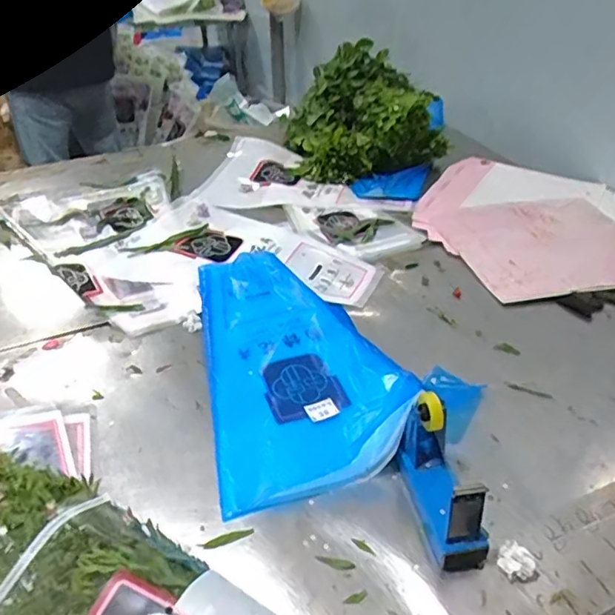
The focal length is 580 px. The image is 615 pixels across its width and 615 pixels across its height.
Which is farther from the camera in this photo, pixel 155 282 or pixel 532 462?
pixel 155 282

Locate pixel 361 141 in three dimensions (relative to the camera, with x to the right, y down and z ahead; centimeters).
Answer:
(13.9, -42.8, 150.7)

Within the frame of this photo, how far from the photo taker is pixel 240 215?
1.39 meters

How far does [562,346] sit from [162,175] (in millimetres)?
1084

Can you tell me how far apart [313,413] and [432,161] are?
3.166 feet

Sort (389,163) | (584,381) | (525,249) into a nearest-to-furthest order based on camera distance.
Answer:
(584,381) → (525,249) → (389,163)

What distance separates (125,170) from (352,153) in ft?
2.04

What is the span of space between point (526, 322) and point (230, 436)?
22.21 inches

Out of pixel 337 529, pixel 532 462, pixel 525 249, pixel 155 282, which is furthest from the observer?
pixel 525 249

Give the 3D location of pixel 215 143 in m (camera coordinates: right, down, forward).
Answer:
(-0.272, -0.484, 1.718)

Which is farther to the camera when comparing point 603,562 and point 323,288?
point 323,288

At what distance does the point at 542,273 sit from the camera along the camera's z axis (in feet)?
3.97

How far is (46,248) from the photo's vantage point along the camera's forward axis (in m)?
1.30

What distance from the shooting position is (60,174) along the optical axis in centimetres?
159.3

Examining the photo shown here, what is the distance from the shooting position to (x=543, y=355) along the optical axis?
998mm

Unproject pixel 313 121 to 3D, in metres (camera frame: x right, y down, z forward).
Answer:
(0.015, -0.517, 1.623)

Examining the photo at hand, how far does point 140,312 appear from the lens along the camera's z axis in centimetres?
111.6

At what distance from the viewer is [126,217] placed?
1395 millimetres

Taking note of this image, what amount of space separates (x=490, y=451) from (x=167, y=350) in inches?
22.24

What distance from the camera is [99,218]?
1.40 metres

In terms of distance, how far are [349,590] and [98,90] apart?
2275mm

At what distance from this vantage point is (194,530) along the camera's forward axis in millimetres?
757

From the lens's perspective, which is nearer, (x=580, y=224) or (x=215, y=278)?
(x=215, y=278)
